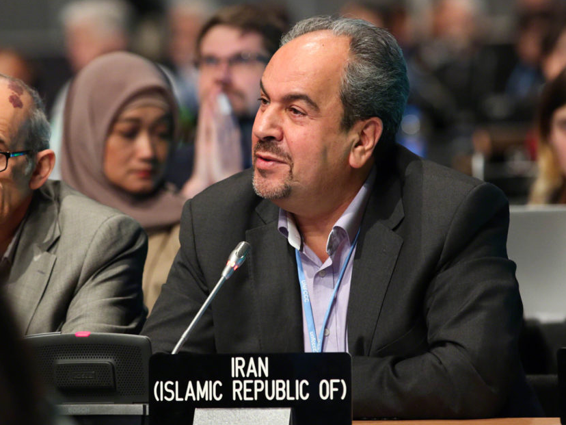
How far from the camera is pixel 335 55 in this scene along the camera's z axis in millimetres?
5129

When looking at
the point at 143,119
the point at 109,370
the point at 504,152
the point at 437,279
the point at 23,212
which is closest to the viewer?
the point at 109,370

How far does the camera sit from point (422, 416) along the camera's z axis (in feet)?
14.4

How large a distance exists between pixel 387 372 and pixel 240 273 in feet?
2.62

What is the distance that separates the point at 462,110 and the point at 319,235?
14.4 m

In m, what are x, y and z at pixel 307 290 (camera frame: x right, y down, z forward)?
(0.06, 0.20, 5.09)

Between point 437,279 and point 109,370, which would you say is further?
point 437,279

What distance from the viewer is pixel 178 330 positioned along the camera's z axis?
16.3ft

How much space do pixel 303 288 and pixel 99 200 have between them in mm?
2602

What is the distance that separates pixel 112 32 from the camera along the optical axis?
49.3 feet

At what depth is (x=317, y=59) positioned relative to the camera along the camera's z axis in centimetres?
511

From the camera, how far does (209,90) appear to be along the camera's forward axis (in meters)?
8.84

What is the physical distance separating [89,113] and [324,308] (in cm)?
300

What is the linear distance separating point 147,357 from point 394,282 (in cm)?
115

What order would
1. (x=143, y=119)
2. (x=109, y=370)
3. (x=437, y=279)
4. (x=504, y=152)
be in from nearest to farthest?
(x=109, y=370) → (x=437, y=279) → (x=143, y=119) → (x=504, y=152)

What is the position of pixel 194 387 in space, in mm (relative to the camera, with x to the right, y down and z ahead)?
(-161, 316, 3673)

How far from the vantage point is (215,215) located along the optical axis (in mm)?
5237

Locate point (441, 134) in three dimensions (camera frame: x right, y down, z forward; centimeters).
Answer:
(137, -68, 1754)

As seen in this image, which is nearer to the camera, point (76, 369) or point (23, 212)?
point (76, 369)

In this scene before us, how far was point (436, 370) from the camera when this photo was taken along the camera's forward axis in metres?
4.42

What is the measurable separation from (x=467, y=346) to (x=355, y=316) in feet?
1.36

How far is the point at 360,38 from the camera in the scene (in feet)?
17.0
